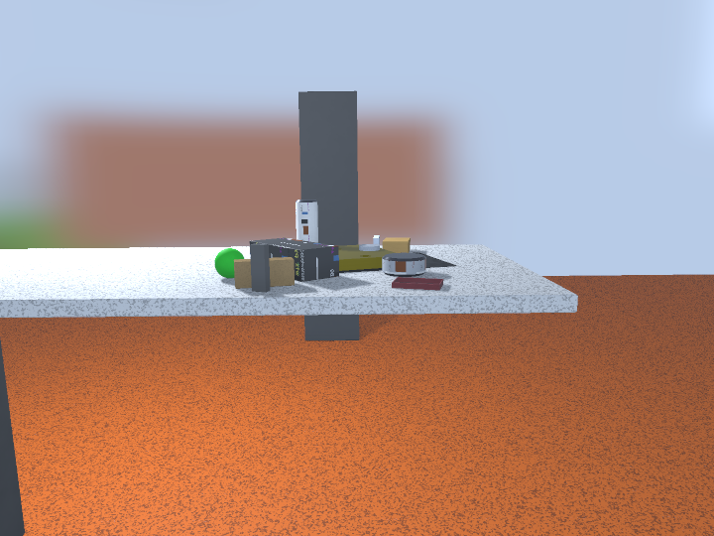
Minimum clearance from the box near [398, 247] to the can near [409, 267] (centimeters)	22 cm
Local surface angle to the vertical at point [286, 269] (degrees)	0 deg
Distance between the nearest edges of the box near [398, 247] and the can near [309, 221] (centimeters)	16 cm
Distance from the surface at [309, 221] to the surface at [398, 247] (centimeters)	22 cm
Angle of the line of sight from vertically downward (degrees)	80 deg
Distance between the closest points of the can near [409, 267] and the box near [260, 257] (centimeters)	24 cm
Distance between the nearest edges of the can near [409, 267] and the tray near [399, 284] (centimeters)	5 cm
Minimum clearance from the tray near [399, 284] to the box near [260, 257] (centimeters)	20 cm
